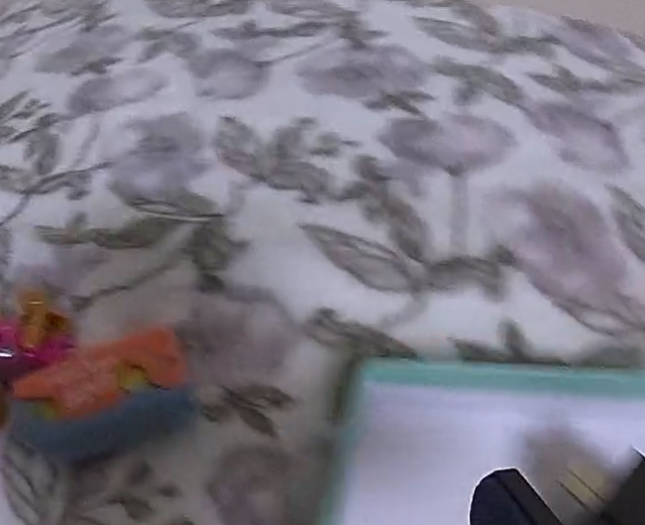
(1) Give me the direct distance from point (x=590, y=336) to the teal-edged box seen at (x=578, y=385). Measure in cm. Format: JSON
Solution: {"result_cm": 4.4}
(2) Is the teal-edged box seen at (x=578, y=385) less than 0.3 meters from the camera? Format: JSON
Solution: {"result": true}
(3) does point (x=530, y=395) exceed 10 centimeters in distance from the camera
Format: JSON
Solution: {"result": true}
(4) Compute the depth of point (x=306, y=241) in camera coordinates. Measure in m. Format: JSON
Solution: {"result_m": 0.270}
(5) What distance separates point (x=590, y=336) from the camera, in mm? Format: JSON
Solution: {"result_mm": 232}
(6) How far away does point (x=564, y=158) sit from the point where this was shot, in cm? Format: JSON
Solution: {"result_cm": 29.4}
